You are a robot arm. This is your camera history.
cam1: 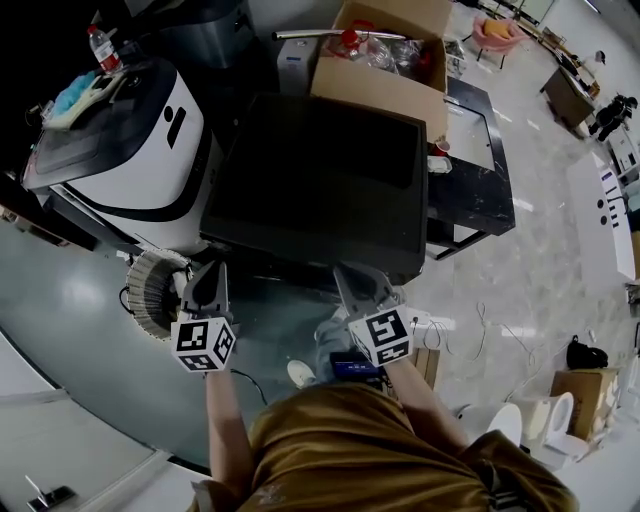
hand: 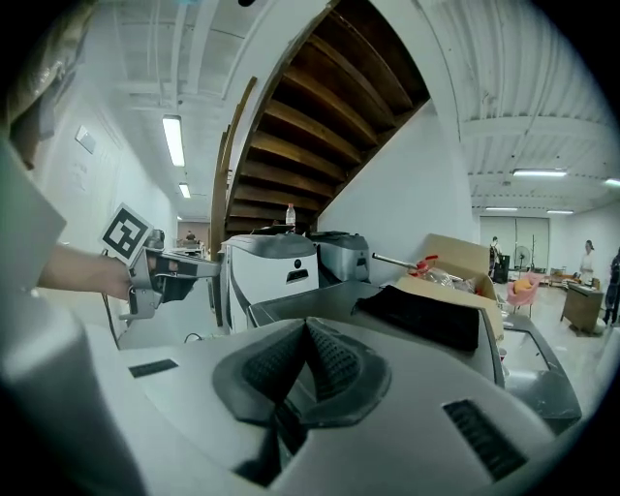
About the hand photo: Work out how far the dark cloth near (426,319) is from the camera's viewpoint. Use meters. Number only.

0.30

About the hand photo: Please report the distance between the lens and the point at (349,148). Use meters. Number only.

1.31

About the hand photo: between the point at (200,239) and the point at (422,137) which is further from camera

point at (200,239)

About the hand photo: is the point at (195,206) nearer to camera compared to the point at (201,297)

no

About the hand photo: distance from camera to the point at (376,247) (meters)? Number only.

1.52

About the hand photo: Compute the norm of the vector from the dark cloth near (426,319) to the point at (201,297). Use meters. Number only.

2.98

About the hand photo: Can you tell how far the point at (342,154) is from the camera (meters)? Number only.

1.33

